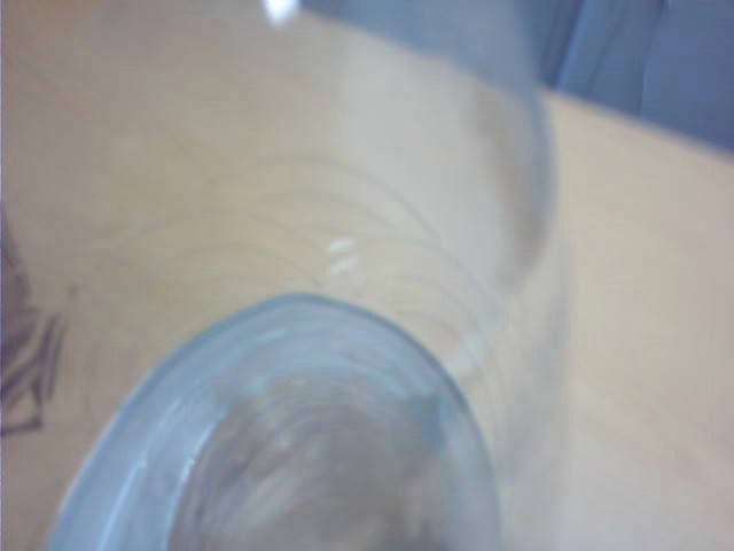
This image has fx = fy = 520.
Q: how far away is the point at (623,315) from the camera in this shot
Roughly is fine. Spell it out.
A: Thirty-three centimetres.
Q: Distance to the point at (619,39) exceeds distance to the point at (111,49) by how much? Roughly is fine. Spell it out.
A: One hundred one centimetres.
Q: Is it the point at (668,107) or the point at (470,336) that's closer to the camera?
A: The point at (470,336).
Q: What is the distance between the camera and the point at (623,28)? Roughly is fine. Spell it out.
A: One hundred fifty-three centimetres.
